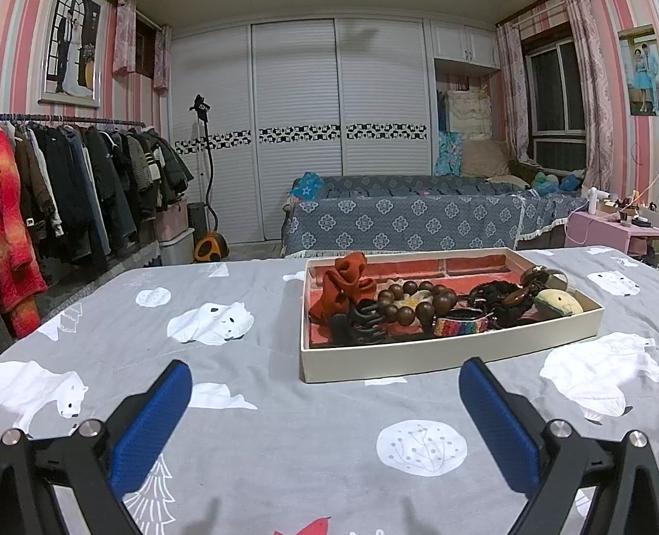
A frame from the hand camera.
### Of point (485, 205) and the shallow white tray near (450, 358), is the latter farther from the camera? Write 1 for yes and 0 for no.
0

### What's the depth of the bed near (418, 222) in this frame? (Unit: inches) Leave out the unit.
61.8

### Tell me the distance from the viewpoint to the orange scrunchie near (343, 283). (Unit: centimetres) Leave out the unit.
31.8

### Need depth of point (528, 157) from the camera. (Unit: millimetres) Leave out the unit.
2938

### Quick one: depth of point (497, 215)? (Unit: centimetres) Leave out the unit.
157.7

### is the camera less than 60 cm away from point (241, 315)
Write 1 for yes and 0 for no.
1

